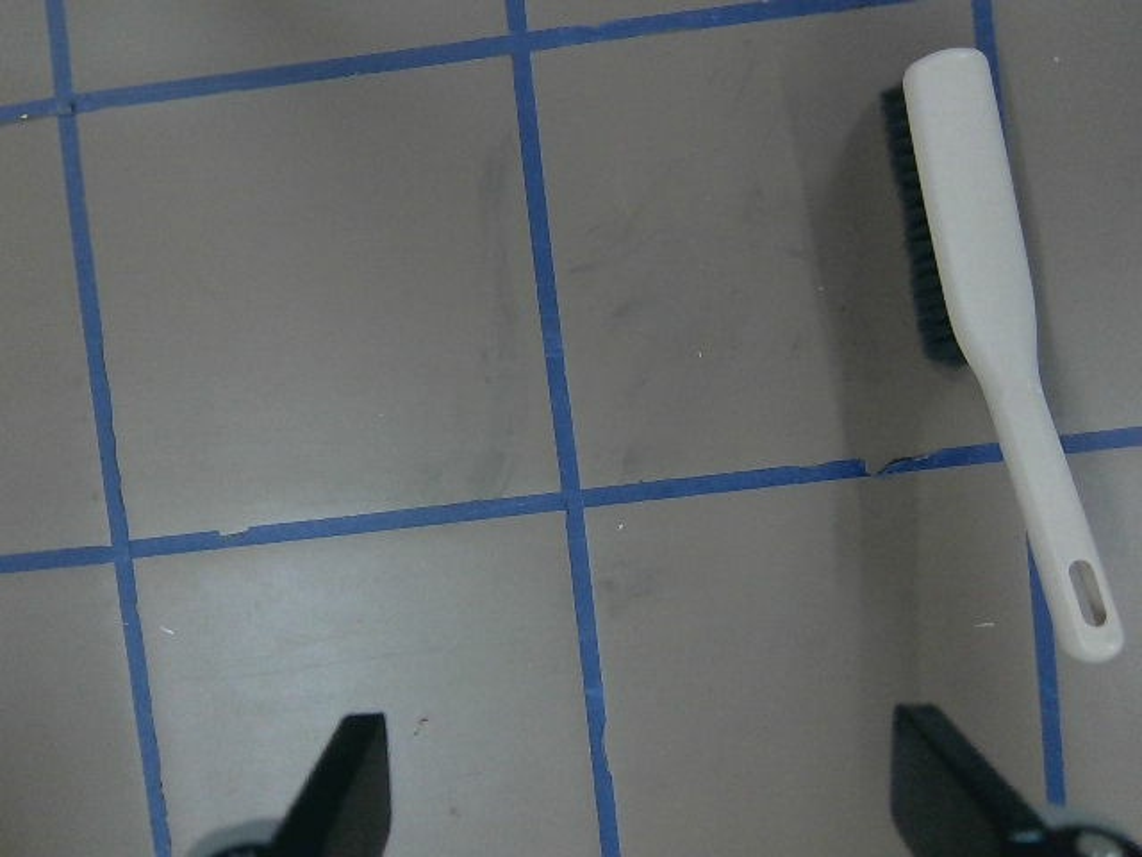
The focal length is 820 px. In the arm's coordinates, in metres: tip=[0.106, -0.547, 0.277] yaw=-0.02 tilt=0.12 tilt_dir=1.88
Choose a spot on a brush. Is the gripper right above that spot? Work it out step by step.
Brush: pixel (973, 295)
Spot straight below the gripper: (620, 547)
Error right in the picture: about 0.162 m
Error up in the picture: about 0.119 m
Picture right, in the arm's axes = (cos(yaw), sin(yaw)) = (cos(-0.02), sin(-0.02)) = (1.000, -0.020)
Picture up, in the arm's axes = (-sin(yaw), cos(yaw)) = (0.020, 1.000)
Move = error right * picture right + error up * picture up = 0.162 * (1.000, -0.020) + 0.119 * (0.020, 1.000) = (0.164, 0.116) m
Goal = tip + move = (0.106, -0.547) + (0.164, 0.116) = (0.270, -0.431) m
Distance to move = sqrt(0.164^2 + 0.116^2) = 0.201 m
Lined up (within 0.02 m)? 0.201 >= 0.02, so no
